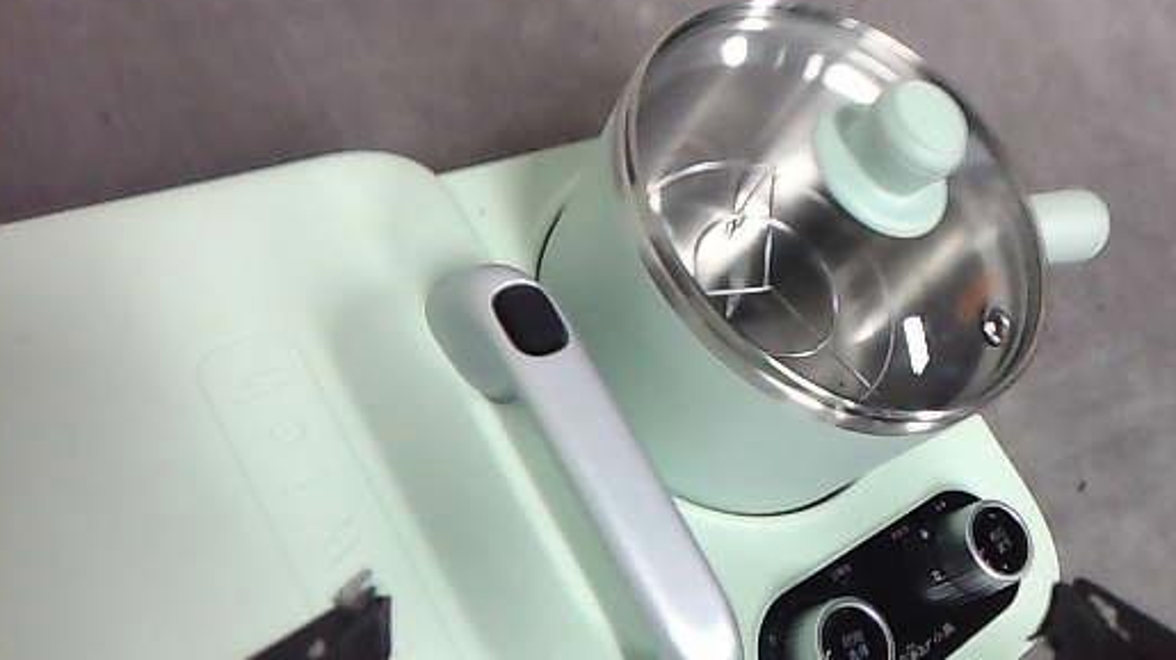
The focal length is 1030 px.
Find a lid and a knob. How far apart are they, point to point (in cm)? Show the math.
Lid: pixel (914, 277), depth ≈ 35.9 cm
Knob: pixel (841, 647), depth ≈ 34.1 cm
Gap in the image plane ≈ 12.6 cm
Depth gap = 35.9 - 34.1 = 1.8 cm
Total distance = √(gap in the image plane² + depth gap²) = √(12.6² + 1.8²) = 12.7 cm
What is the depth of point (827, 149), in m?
0.312
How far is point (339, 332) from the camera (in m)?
0.298
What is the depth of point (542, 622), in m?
0.287
